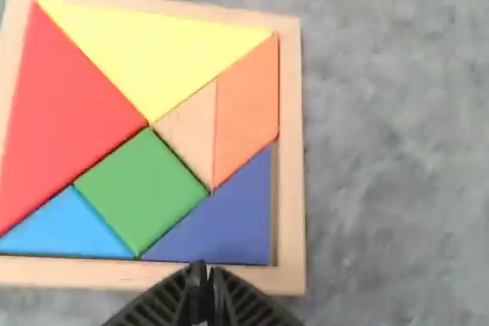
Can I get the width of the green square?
3.5 cm
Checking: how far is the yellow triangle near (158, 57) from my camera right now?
16.0 cm
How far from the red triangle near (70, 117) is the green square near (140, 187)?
3.7 cm
